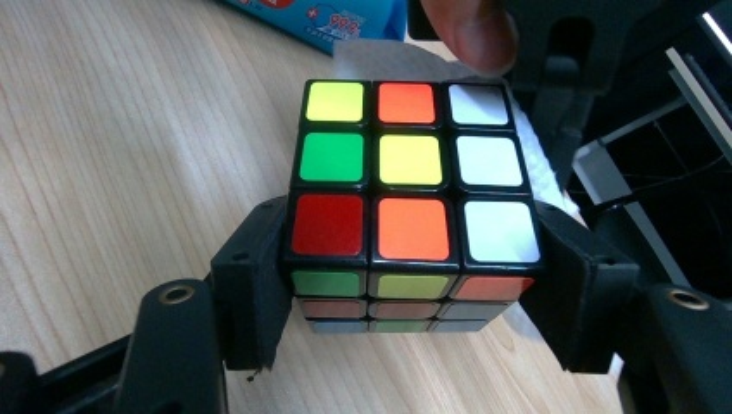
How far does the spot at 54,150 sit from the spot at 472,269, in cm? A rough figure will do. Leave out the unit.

15

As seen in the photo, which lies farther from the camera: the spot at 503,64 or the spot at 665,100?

spot at 665,100

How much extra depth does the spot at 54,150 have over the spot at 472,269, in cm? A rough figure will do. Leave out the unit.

6

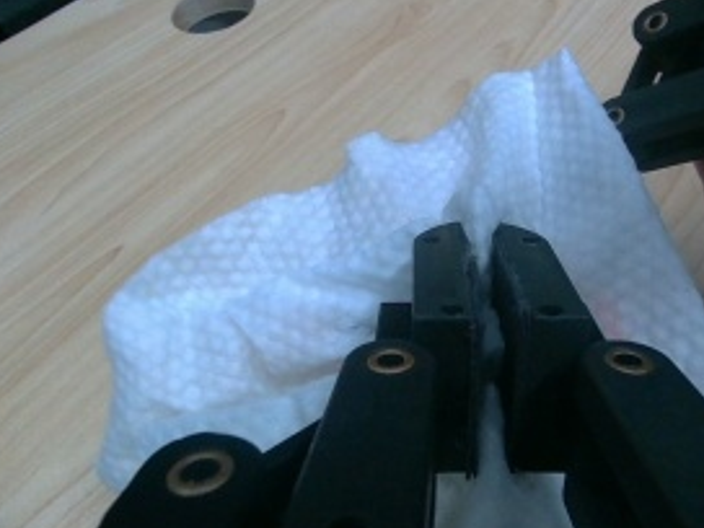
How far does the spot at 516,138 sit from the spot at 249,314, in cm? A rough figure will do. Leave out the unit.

6

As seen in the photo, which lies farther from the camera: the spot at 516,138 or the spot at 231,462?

spot at 516,138

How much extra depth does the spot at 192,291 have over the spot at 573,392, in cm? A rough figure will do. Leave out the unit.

5

